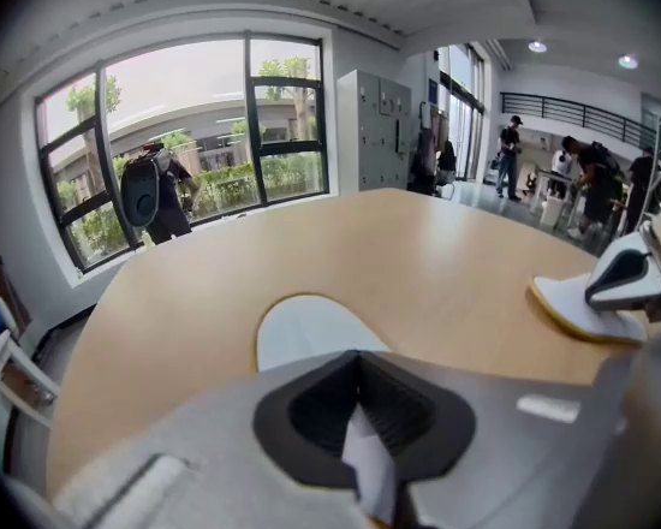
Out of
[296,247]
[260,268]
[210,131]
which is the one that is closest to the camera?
[260,268]

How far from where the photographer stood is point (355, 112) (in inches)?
58.12

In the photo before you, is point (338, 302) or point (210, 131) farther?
point (210, 131)

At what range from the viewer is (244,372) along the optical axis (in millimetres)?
132

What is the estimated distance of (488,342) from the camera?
0.122 m

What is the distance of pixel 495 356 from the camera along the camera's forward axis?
0.357 feet

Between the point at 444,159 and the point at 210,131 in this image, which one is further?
the point at 444,159

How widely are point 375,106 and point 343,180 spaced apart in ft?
3.009

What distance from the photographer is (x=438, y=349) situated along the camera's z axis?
12.9 centimetres

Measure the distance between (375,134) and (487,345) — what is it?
7.070 feet

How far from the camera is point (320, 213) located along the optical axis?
0.464 metres

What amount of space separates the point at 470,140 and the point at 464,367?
6.184 m

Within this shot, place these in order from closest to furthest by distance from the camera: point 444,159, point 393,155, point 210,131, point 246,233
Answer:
1. point 246,233
2. point 210,131
3. point 393,155
4. point 444,159

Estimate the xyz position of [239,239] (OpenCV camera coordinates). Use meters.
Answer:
(-0.192, -0.051, 0.363)

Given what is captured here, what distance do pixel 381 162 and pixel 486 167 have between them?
5008 millimetres

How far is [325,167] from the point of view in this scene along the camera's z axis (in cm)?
223.0

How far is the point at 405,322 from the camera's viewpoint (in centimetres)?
15.8

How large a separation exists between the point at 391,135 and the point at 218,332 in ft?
7.725

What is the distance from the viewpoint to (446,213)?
42.3 cm

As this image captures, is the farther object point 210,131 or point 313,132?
point 313,132

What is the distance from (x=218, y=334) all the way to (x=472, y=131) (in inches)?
253.00

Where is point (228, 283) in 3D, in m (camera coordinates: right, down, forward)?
(-0.142, 0.026, 0.237)

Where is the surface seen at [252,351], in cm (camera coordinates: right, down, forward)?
(-7.0, 7.7, 14.7)
